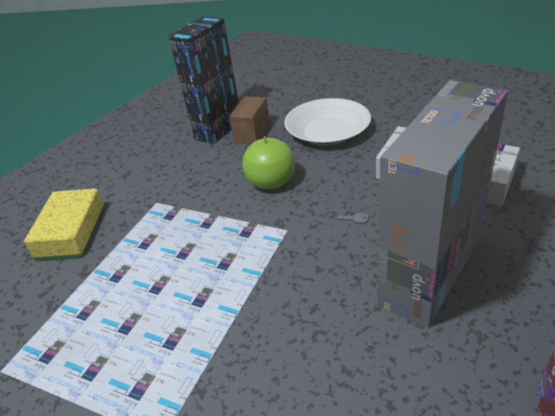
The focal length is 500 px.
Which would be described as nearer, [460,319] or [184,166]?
[460,319]

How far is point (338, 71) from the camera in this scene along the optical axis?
3.321 ft

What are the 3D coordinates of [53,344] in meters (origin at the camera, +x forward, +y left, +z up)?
(0.561, 0.248, -0.152)

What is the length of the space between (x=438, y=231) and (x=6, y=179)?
2.348ft

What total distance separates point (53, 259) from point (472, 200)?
52.4cm

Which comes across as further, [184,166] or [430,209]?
[184,166]

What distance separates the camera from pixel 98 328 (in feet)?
1.873

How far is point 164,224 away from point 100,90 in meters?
2.103

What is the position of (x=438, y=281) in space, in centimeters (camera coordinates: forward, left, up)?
(49.2, -15.7, -7.2)

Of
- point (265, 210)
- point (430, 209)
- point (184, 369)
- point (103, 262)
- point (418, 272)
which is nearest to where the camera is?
point (430, 209)

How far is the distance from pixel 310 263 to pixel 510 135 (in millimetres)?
398

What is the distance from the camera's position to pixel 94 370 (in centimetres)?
52.9

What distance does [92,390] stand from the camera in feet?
1.674

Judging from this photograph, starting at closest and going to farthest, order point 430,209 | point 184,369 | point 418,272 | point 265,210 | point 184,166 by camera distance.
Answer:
point 430,209 < point 418,272 < point 184,369 < point 265,210 < point 184,166

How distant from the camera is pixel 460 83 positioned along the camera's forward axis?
0.510 m

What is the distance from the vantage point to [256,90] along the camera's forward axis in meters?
0.989

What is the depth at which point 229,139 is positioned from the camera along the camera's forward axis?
859 mm

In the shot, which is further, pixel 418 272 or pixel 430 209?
pixel 418 272

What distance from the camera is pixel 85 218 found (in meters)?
0.680

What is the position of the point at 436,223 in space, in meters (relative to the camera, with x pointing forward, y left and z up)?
(0.434, -0.136, -0.013)

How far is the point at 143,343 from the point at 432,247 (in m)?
0.320

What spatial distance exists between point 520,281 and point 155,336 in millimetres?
407

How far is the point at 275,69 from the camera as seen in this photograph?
3.457ft
